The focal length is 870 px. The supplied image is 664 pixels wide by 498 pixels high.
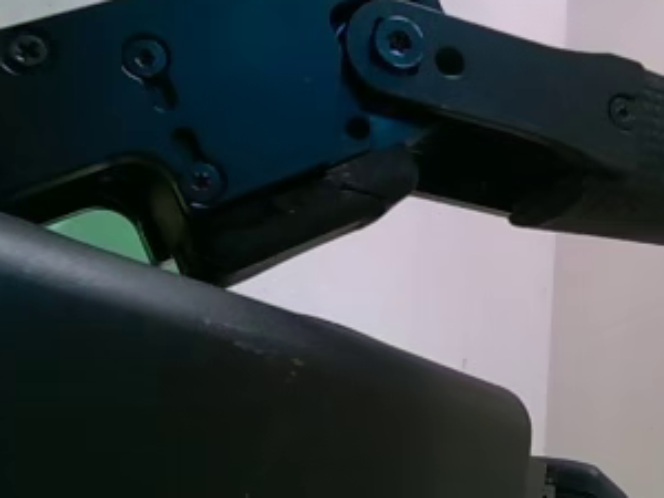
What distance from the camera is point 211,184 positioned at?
3.33 inches

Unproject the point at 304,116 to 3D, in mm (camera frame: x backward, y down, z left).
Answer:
(-87, -13, 3)

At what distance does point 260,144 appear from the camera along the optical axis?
0.086m

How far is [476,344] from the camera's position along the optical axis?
0.554 metres

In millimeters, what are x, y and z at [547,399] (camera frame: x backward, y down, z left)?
(-699, 122, -175)

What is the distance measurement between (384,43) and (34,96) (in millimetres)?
33

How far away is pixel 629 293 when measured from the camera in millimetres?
687

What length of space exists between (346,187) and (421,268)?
394mm

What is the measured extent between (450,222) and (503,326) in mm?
122

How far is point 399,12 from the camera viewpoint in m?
0.088

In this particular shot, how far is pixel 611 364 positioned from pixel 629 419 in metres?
0.045

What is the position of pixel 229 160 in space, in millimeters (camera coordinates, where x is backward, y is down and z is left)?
(-85, -9, 10)

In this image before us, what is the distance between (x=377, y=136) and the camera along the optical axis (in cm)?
8.9

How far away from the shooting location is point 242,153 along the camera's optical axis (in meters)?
0.085

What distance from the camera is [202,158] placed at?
3.34 inches

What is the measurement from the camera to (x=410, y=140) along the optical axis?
0.090 m
